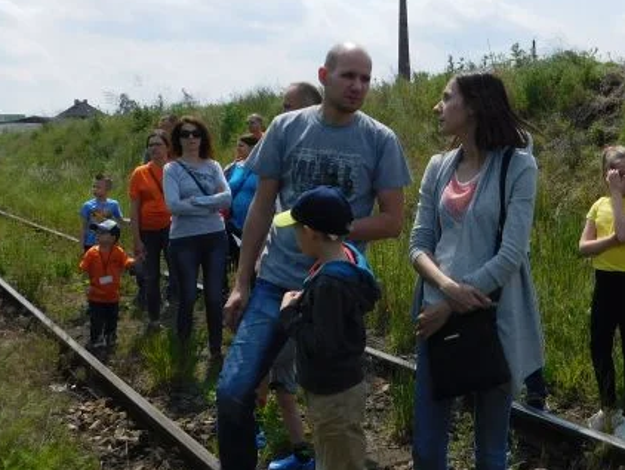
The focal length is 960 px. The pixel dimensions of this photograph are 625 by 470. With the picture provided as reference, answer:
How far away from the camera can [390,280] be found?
942 centimetres

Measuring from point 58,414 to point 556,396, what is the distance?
3.33m

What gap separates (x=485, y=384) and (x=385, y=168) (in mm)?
1121

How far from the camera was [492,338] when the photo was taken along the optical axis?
11.7ft

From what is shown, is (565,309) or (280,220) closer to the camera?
(280,220)

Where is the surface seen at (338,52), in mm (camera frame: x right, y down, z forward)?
(108, -766, 4006)

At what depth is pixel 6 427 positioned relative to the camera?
5848 mm

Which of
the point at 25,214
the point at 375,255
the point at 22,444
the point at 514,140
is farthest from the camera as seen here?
the point at 25,214

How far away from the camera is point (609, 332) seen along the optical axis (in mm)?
5794

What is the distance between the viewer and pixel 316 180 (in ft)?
13.7

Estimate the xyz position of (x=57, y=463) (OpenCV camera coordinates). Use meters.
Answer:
(-1.35, 1.21, 5.46)

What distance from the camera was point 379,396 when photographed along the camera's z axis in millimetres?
6752

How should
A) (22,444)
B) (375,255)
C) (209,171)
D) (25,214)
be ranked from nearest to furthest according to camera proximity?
(22,444)
(209,171)
(375,255)
(25,214)

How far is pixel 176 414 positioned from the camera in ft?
22.0

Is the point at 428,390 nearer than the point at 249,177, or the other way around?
the point at 428,390

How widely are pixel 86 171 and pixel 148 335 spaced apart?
876 inches

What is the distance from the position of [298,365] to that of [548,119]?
9696 millimetres

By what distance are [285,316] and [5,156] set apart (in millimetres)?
44552

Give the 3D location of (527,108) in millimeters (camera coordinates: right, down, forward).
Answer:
(3002, -1752, 13064)

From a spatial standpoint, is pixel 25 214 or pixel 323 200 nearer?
pixel 323 200

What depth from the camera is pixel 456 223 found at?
3.69 metres

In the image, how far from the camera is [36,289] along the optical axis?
468 inches

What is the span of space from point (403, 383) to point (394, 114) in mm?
11357
